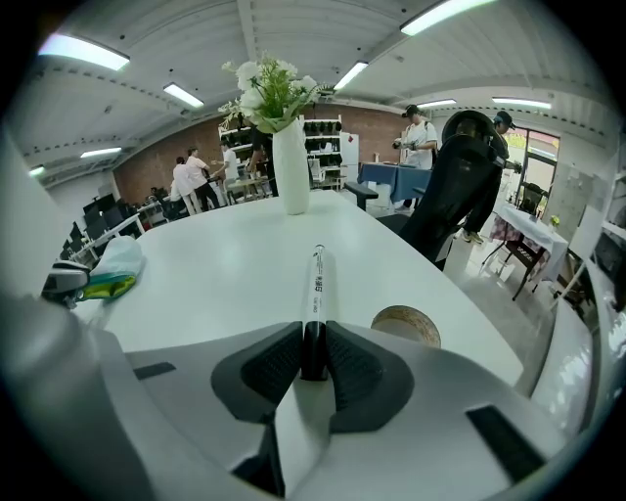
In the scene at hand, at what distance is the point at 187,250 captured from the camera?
24.8 cm

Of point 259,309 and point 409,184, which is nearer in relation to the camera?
point 259,309

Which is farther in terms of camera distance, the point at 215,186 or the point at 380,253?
the point at 215,186

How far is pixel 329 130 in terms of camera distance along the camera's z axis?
3199 millimetres

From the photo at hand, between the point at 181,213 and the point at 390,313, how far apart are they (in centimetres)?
473.4

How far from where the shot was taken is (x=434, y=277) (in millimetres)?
140

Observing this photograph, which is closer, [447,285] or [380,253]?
[447,285]

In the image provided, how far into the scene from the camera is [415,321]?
0.340ft

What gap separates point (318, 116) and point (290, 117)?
4551 millimetres

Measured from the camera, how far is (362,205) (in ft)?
2.359

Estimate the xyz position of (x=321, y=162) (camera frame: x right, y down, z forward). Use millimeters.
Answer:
(216, -2370, 3664)

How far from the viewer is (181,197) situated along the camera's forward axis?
2905 mm

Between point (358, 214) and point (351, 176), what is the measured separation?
168.29 inches

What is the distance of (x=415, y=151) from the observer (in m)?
1.528

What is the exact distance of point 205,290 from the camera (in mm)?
159

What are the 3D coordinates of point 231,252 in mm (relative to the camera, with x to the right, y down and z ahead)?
(-134, 4, 224)

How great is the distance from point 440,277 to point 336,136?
441.4cm

